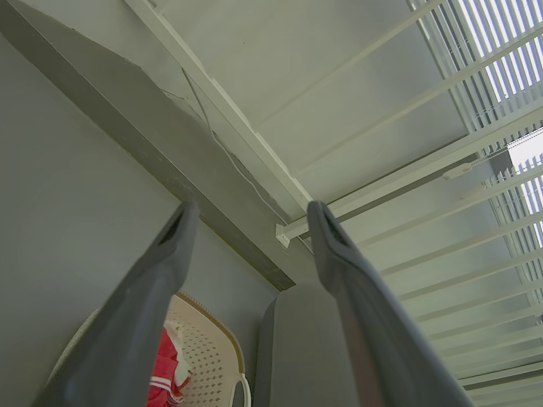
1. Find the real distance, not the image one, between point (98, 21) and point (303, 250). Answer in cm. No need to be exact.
They're about 105 centimetres apart.
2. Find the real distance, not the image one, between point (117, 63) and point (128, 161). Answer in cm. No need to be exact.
They're about 30 centimetres apart.
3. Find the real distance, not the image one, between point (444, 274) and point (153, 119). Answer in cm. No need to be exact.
They're about 127 centimetres apart.
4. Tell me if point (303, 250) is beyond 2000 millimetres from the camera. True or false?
False
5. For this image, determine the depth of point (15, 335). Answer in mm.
Maybe 355 millimetres.
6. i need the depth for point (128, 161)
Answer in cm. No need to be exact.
69 centimetres or so.
